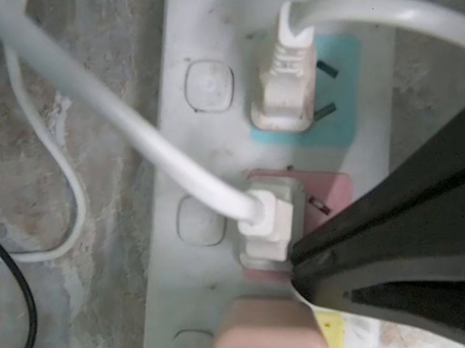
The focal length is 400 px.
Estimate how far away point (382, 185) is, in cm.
9.1
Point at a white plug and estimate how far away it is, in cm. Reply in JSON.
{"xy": [285, 96], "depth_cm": 11.7}
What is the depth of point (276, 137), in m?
0.128
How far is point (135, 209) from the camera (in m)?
0.162
